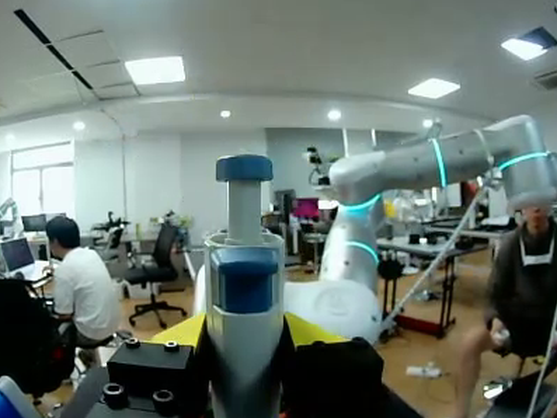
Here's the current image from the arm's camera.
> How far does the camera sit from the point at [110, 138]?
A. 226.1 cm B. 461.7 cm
B. 461.7 cm
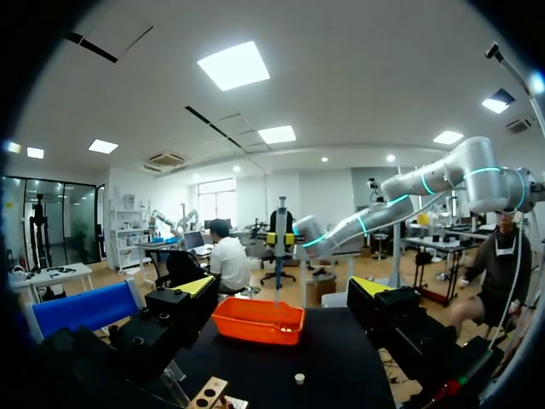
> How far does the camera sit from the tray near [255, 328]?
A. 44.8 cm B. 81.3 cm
A. 44.8 cm
